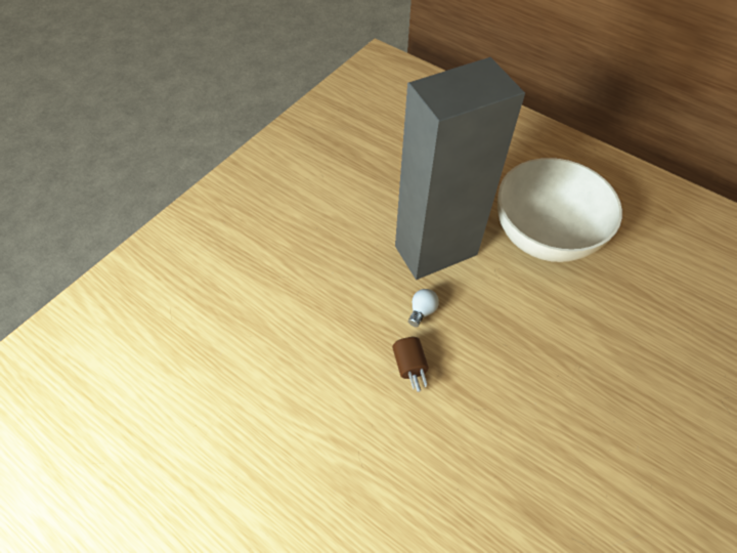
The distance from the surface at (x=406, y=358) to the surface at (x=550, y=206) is 30 cm.
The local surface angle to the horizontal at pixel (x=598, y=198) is 71°.
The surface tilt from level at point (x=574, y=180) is 71°.
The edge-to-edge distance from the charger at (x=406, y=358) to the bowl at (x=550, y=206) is 16 cm.
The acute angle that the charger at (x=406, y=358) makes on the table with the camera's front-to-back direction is 14°.
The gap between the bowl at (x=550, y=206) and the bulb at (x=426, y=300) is 11 cm.
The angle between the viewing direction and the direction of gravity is 33°.
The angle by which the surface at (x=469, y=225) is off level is 90°.
